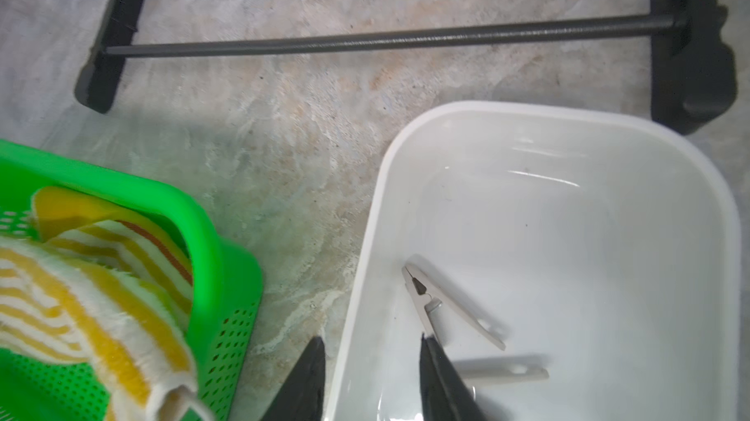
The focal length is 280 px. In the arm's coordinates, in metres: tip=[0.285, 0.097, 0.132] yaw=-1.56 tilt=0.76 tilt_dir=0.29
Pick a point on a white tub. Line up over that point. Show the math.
White tub: at (567, 215)
Spot straight below the gripper: (418, 313)
Error right in the picture ~ 0.105 m
Error up in the picture ~ 0.062 m
Picture right, in the arm's axes = (cos(yaw), sin(yaw)) = (cos(-1.56), sin(-1.56)) = (0.011, -1.000)
Picture up, in the arm's axes = (-sin(yaw), cos(yaw)) = (1.000, 0.011)
Move = error right * picture right + error up * picture up = 0.105 * (0.011, -1.000) + 0.062 * (1.000, 0.011) = (0.063, -0.104) m
Goal = tip + move = (0.285, 0.097) + (0.063, -0.104) = (0.348, -0.007) m
Distance to move = sqrt(0.063**2 + (-0.104)**2) = 0.122 m
Lined up to begin with (within 0.02 m)? 0.122 >= 0.02, so no
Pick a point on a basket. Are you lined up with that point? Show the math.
Basket: at (53, 398)
Spot straight below the gripper: (418, 313)
Error right in the picture ~ -0.357 m
Error up in the picture ~ -0.087 m
Picture right, in the arm's axes = (cos(yaw), sin(yaw)) = (cos(-1.56), sin(-1.56)) = (0.011, -1.000)
Picture up, in the arm's axes = (-sin(yaw), cos(yaw)) = (1.000, 0.011)
Move = error right * picture right + error up * picture up = -0.357 * (0.011, -1.000) + (-0.087) * (1.000, 0.011) = (-0.091, 0.356) m
Goal = tip + move = (0.285, 0.097) + (-0.091, 0.356) = (0.194, 0.453) m
Distance to move = sqrt((-0.091)**2 + 0.356**2) = 0.367 m
Lined up (within 0.02 m)? 0.367 >= 0.02, so no
